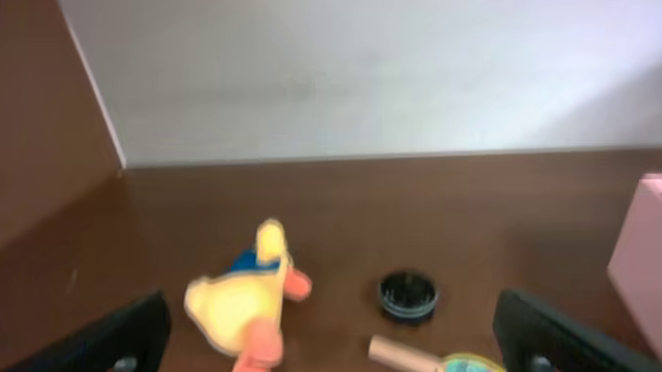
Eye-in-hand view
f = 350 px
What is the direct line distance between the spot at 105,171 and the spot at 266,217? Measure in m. About 0.408 m
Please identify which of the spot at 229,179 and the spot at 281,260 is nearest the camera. The spot at 281,260
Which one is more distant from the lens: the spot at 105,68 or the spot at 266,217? The spot at 105,68
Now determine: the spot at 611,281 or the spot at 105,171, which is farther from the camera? The spot at 105,171
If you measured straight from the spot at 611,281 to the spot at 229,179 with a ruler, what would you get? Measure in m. About 0.541 m
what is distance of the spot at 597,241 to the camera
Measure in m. About 0.367 m
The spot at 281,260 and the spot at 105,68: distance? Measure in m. About 0.561 m
